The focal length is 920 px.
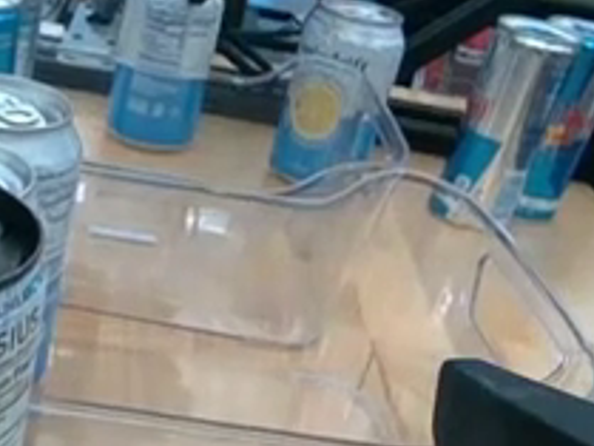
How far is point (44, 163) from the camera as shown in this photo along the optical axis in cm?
31.2

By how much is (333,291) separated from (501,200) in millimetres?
231

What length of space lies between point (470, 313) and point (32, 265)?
429 millimetres

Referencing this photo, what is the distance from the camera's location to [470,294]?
0.592m

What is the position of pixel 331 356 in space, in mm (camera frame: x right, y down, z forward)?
(15, 68, 487)

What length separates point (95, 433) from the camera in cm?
38.1

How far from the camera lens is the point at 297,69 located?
2.172 ft

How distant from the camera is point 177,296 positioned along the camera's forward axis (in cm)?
49.3

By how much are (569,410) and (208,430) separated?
314mm

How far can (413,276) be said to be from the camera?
59.4 centimetres

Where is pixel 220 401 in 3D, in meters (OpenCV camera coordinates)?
(-0.036, 0.082, 0.425)

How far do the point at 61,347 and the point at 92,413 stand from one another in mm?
54

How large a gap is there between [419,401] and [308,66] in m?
0.267

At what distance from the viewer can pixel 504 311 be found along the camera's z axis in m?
0.584

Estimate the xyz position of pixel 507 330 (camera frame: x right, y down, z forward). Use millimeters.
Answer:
(114, 62, 562)

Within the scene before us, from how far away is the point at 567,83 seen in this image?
67.3cm

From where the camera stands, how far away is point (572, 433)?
0.092 metres
